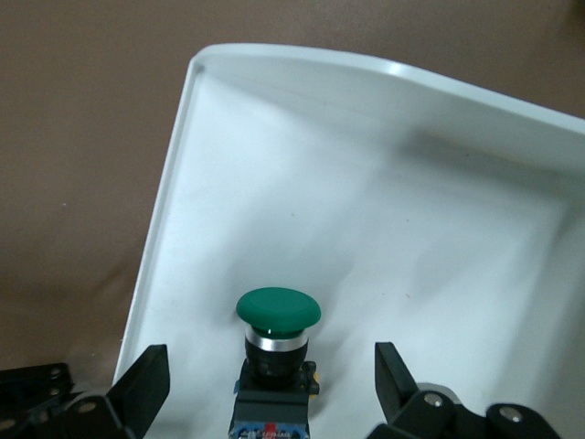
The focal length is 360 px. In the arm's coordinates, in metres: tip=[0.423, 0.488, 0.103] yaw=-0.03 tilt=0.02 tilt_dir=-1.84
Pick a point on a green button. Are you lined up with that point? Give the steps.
Green button: at (277, 352)
Where the gripper would land: (274, 324)
Offset right in the picture ≈ 0.002 m
Offset up in the picture ≈ -0.017 m
Picture right, in the arm's axes = (cos(yaw), sin(yaw)) = (cos(-0.03), sin(-0.03)) = (1.000, -0.030)
Picture up, in the arm's axes = (-sin(yaw), cos(yaw)) = (0.030, 1.000)
Move = offset right · picture right + offset up · picture up = 0.002 · (1.000, -0.030) + (-0.017) · (0.030, 1.000) = (0.001, -0.017) m
Goal = tip + move = (0.423, 0.488) + (0.001, -0.017) = (0.424, 0.471) m
Distance to move = √(0.001² + (-0.017)²) = 0.017 m
Lined up (within 0.02 m)? 0.017 < 0.02, so yes
